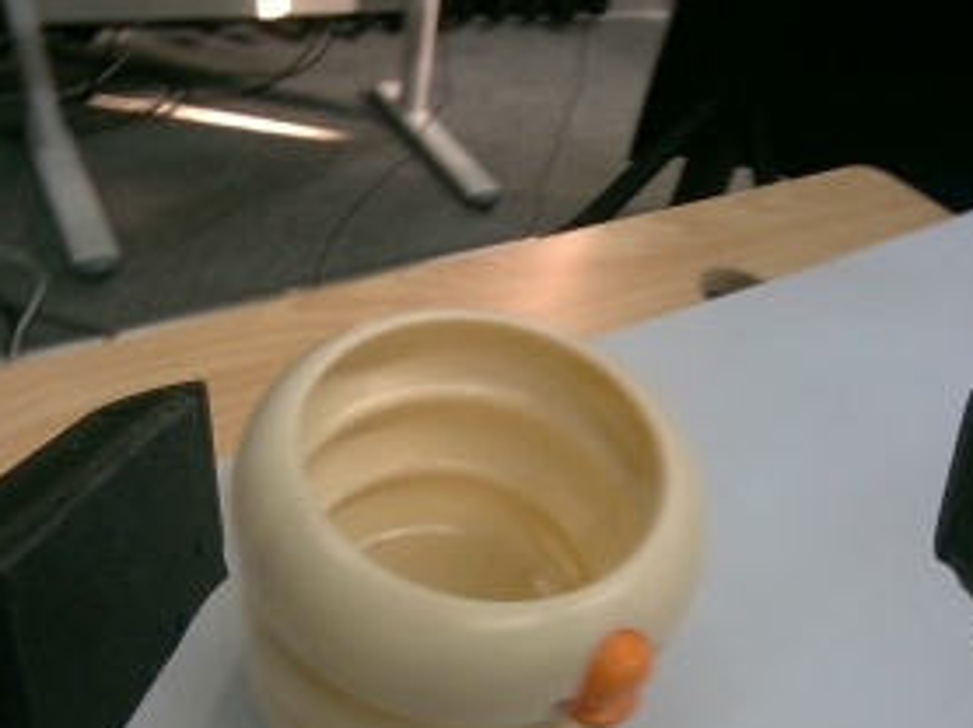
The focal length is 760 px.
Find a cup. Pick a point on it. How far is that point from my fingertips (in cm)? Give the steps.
Where the fingertips would meet: at (572, 436), depth ~ 11.4 cm
Cup: at (467, 491), depth ~ 22.0 cm
Ahead = object depth - fingertip depth = 22.0 - 11.4 = 10.6 cm
Right of the fingertips ~ -2.1 cm
Down from the fingertips ~ 2.3 cm
Distance = sqrt(ahead**2 + right**2 + down**2) = sqrt(10.6**2 + (-2.1)**2 + 2.3**2) = 11.0 cm
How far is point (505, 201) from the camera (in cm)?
163.7
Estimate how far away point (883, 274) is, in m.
0.441
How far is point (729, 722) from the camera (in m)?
0.230
